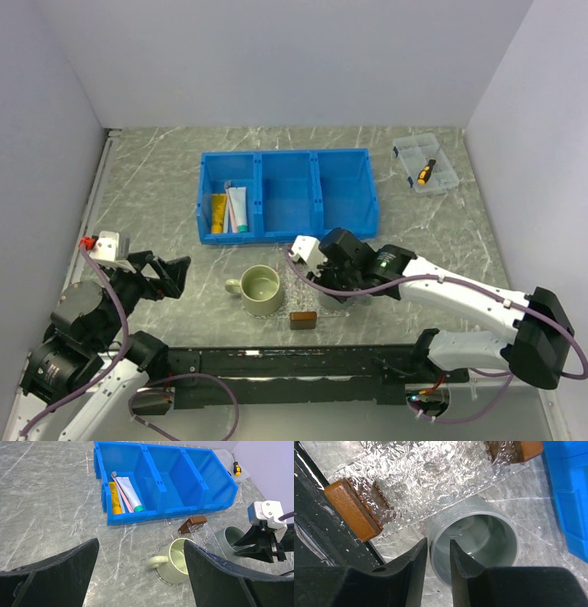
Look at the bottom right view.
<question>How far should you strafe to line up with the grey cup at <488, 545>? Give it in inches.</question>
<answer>right: 2.5 in</answer>
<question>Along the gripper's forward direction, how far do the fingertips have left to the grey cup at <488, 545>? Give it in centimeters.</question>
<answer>~2.0 cm</answer>
